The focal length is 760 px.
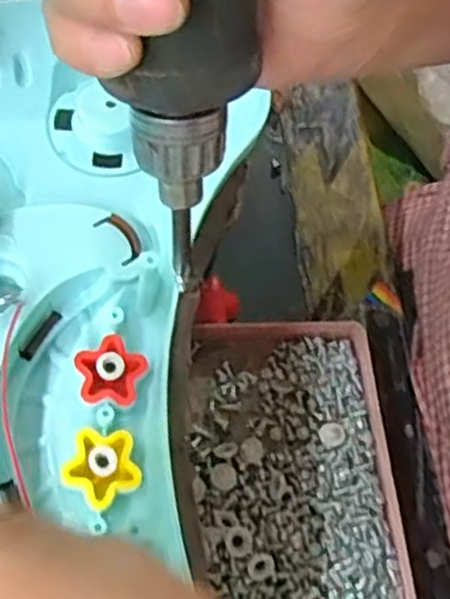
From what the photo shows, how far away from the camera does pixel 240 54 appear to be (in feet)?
0.565

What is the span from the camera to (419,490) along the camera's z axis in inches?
12.26

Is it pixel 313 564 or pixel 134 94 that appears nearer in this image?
pixel 134 94

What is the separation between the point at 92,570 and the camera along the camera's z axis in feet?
0.495

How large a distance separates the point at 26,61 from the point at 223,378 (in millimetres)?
162

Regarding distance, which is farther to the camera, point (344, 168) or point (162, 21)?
point (344, 168)

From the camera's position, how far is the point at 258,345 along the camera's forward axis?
12.90 inches

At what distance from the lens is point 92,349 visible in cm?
28.6

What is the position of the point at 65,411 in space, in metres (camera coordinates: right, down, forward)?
(-0.059, 0.040, 0.281)

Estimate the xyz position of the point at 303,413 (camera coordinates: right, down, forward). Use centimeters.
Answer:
(3.0, 4.5, 31.8)

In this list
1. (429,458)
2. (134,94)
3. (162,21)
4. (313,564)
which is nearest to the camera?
(162,21)

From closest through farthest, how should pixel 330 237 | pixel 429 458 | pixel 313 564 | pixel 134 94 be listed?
pixel 134 94
pixel 313 564
pixel 429 458
pixel 330 237

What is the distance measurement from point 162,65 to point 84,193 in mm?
143

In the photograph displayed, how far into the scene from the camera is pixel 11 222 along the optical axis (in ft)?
0.954

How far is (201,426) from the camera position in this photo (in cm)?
31.4

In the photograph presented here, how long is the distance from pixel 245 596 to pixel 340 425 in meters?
0.074

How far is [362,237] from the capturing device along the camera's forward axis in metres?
0.365

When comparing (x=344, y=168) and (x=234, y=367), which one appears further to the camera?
(x=344, y=168)

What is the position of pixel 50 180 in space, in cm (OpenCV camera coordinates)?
(-7.3, -4.9, 30.8)

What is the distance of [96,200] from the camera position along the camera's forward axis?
0.302 meters

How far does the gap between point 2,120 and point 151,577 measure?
223 millimetres

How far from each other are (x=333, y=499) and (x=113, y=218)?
0.443ft

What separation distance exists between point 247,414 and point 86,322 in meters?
0.075
